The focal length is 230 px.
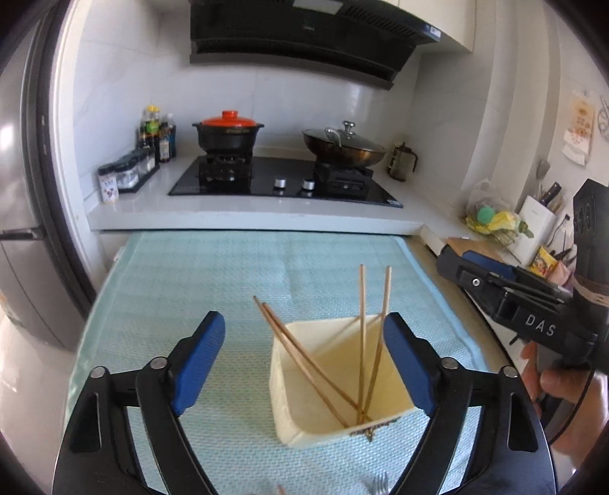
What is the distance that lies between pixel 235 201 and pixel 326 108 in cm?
69.2

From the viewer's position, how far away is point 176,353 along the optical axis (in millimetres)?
79

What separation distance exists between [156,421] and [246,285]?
403mm

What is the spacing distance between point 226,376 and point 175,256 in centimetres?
29.8

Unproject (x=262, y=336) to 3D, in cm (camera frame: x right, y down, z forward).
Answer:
(-6.5, 13.7, 36.2)

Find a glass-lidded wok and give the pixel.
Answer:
[343,147]

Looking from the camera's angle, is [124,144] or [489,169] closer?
[124,144]

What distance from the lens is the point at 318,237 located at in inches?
24.10

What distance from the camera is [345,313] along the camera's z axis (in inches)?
16.80

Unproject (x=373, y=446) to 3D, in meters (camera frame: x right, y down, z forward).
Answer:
(0.098, 0.266, 0.230)

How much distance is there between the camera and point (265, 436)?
23.2cm

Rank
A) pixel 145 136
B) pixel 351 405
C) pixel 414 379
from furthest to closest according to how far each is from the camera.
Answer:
pixel 145 136 → pixel 351 405 → pixel 414 379

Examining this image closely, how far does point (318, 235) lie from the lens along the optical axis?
0.62 metres

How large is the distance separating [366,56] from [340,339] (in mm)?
1018

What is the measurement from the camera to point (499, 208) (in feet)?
2.03

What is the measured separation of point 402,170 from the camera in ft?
3.44

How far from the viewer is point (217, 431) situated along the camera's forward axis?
22.3 centimetres

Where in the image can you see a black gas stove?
(286, 179)

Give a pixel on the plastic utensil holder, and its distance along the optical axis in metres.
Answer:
[310,397], 0.279 metres

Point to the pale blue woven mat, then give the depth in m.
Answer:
[183,274], 0.435 m

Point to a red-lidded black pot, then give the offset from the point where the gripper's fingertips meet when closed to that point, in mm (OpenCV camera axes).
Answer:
(227,131), offset (-230, -405, 501)

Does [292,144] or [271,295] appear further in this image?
[292,144]
